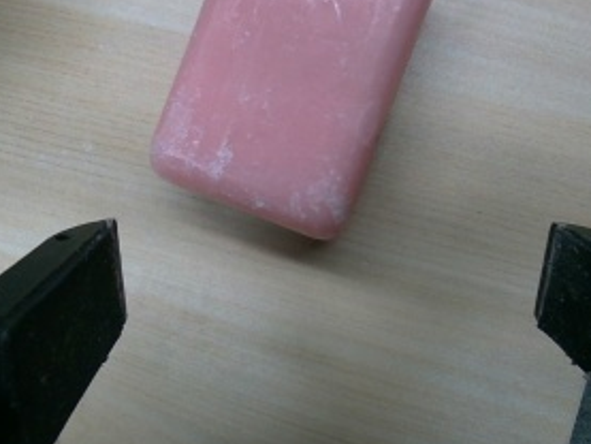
Q: What is the distance between the camera and point (502,427)? Use a full sentence.
A: Point (502,427) sits 5.2 inches from the camera.
Q: Is the soap located at (297,88) farther from the camera than point (237,280)? Yes or no?
A: no
